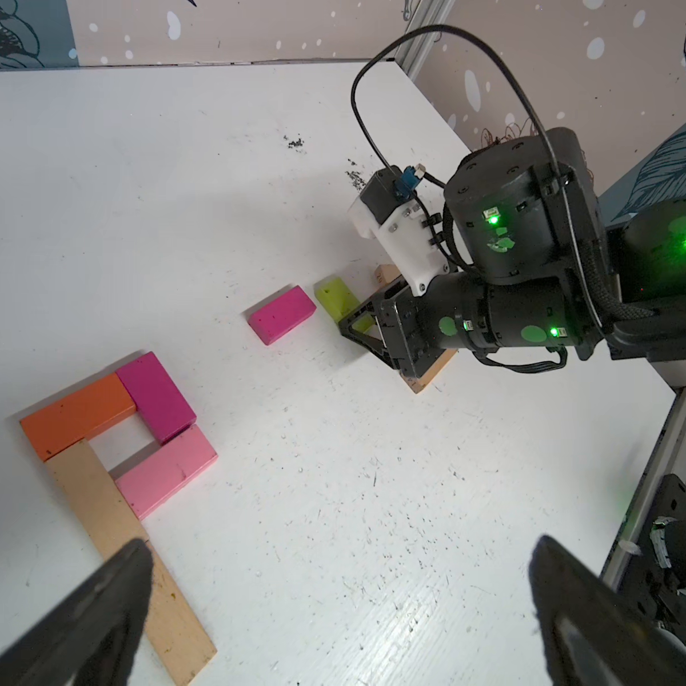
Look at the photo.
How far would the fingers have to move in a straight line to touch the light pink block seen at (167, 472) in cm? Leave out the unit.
20.6
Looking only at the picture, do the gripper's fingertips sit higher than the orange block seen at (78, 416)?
no
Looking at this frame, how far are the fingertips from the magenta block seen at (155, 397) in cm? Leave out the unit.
22.7
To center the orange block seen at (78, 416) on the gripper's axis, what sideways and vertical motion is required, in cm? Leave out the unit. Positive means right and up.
(-17.3, -7.3)
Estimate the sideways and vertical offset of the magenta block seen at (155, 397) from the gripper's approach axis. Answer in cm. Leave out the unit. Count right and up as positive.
(-13.3, -7.6)
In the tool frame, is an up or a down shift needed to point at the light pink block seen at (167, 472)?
down
